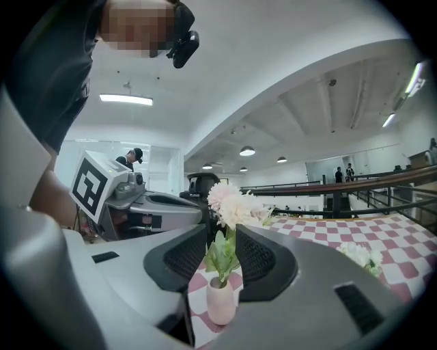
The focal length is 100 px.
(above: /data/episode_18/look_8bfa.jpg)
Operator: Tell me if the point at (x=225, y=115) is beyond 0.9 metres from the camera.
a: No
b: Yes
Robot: b
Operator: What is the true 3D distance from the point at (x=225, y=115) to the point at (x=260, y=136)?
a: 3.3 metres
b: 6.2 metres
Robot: a
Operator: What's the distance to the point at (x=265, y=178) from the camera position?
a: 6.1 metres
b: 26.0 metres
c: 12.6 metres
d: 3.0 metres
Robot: a
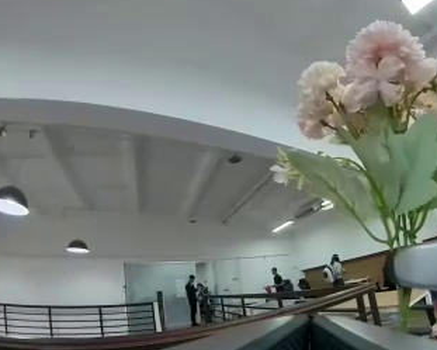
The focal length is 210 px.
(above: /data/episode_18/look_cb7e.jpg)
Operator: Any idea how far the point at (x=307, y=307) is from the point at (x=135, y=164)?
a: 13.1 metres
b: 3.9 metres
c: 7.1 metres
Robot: b
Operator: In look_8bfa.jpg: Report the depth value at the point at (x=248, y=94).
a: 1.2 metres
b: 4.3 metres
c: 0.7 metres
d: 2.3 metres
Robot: a
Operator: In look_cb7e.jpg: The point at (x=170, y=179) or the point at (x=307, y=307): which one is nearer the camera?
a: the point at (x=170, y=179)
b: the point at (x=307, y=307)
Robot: b
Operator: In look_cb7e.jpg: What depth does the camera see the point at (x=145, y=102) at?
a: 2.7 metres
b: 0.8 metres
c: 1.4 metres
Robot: c
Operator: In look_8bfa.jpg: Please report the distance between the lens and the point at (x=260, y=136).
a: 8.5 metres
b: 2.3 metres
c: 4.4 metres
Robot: c
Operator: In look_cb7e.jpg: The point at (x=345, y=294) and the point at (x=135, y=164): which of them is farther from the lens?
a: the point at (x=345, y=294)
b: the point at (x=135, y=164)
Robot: b
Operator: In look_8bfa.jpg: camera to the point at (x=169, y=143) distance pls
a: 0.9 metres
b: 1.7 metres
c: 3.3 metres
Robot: c
